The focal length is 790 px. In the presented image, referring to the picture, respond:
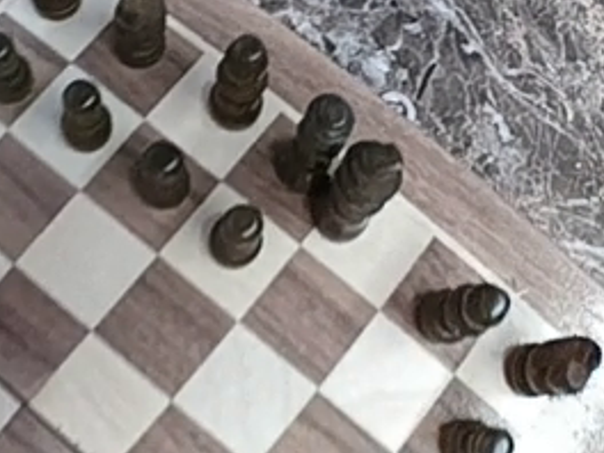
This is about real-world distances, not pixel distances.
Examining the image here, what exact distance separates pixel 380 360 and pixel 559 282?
6.6 centimetres

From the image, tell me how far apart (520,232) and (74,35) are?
0.16 m

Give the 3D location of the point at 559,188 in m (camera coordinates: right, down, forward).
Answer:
(0.096, -0.014, 0.283)

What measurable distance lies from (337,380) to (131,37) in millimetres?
117

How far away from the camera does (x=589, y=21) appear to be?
0.30 meters

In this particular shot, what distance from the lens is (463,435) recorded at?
0.723 ft

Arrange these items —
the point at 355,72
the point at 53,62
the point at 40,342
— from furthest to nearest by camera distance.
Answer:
the point at 355,72, the point at 53,62, the point at 40,342

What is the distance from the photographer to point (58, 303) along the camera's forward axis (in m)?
0.22

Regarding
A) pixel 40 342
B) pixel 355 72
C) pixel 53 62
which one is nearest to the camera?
pixel 40 342

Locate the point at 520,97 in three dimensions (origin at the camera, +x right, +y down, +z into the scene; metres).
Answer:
(0.084, -0.048, 0.289)

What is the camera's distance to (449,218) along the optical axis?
0.807 ft

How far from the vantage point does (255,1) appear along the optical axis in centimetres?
28.0

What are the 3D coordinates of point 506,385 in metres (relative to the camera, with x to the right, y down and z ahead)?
(0.065, 0.048, 0.237)

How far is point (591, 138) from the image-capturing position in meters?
0.29

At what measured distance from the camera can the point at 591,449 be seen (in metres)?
0.24

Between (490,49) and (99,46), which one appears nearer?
(99,46)

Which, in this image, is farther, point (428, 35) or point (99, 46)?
point (428, 35)

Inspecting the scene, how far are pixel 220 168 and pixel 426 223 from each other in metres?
0.07

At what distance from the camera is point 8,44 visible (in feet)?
0.68

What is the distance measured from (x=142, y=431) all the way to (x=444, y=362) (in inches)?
3.63

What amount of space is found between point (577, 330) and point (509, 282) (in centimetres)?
2.9

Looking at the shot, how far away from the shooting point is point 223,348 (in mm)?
224

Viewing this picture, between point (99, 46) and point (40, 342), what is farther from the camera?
point (99, 46)
